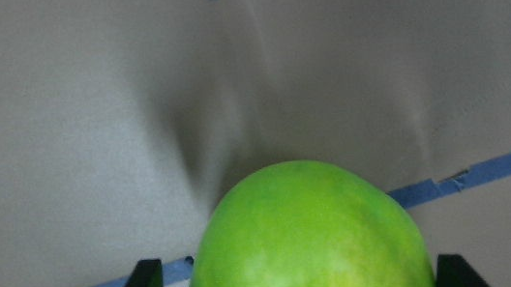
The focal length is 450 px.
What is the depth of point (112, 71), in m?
0.163
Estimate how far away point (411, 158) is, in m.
0.179
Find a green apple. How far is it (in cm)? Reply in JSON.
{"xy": [310, 254], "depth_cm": 12.2}
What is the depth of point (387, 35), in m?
0.166
